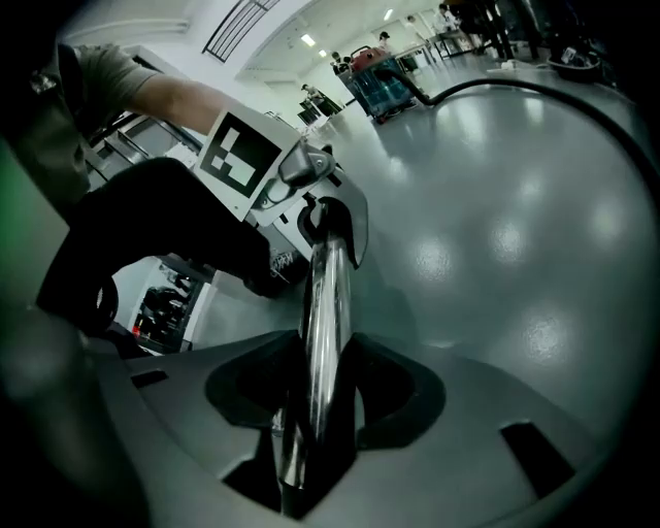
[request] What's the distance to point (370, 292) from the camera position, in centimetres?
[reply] 32.0 cm
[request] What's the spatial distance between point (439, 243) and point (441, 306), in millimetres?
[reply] 125 mm
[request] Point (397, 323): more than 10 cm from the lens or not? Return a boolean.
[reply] true
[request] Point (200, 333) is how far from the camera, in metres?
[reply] 1.084 m
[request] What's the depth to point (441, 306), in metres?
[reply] 0.213 m
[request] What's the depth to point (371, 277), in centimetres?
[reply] 33.6 cm
